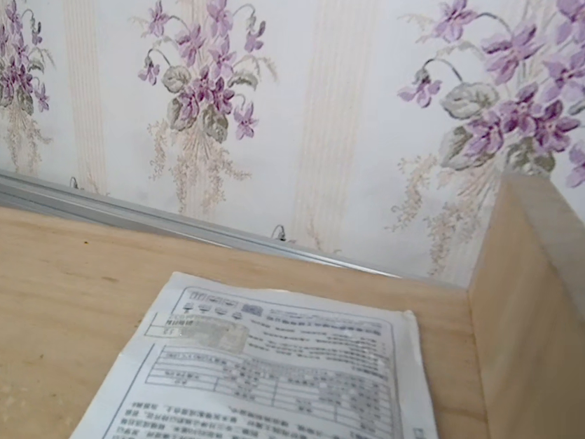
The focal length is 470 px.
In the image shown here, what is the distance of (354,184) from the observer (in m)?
0.390

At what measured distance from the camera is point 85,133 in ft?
1.485

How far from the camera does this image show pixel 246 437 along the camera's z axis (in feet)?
0.426

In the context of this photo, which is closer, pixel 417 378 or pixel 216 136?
pixel 417 378

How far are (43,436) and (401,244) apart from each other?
0.307 m

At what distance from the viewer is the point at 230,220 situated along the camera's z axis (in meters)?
0.433

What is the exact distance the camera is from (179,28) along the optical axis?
0.395 m

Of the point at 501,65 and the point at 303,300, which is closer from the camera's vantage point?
the point at 303,300

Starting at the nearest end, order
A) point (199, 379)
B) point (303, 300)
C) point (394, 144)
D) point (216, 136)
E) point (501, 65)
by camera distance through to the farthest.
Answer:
1. point (199, 379)
2. point (303, 300)
3. point (501, 65)
4. point (394, 144)
5. point (216, 136)

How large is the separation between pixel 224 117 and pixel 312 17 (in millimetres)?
92

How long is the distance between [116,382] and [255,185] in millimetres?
283

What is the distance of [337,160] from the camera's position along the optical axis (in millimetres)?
389

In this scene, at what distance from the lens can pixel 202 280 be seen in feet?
0.705

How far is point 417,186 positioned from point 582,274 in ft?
0.774

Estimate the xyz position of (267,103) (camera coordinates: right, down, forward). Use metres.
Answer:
(-0.024, -0.083, 0.393)

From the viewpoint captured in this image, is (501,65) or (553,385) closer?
(553,385)

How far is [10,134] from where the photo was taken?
1.588ft

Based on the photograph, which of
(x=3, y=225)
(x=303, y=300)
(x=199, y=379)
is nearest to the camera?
(x=199, y=379)

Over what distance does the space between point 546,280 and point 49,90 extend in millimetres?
455

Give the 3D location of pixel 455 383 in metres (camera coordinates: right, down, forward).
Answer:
(0.052, 0.052, 0.174)

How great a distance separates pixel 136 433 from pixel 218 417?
0.98 inches

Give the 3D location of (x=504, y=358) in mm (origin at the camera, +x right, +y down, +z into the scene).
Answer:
(61, 41, 162)

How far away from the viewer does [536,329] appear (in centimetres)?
14.4
